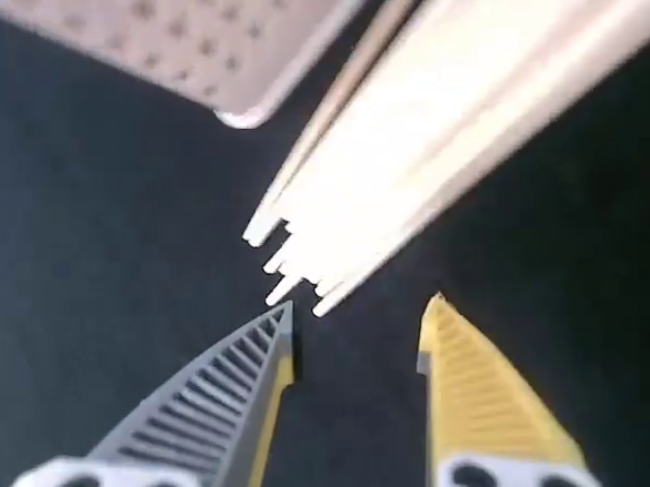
* **estimated depth of the basket at pixel (203, 33):** 200 mm
* **distance from camera to the point at (5, 482):** 306 mm
* **viewer distance to the chopsticks at pixel (423, 121):** 189 mm
* **straight-line distance the chopsticks at pixel (423, 121) to the point at (485, 408):** 123 mm
* **estimated depth of the point at (485, 408):** 92 mm
* **distance from camera to the point at (632, 16):** 162 mm
